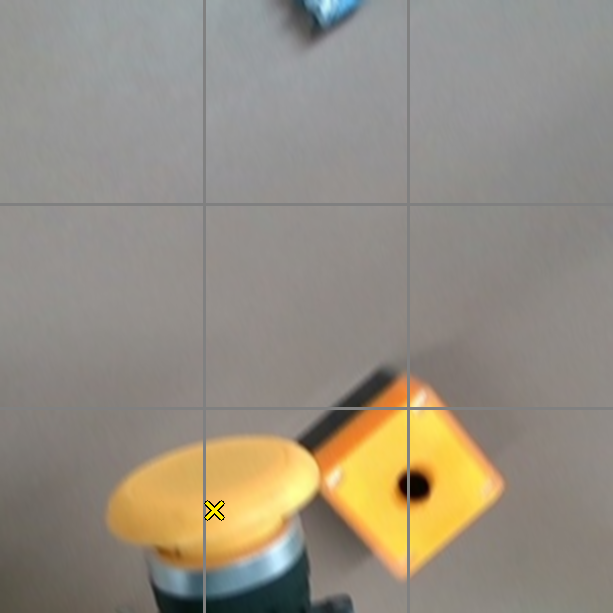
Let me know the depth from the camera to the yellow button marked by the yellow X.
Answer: 139 mm
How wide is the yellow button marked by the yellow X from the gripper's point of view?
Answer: 37 mm
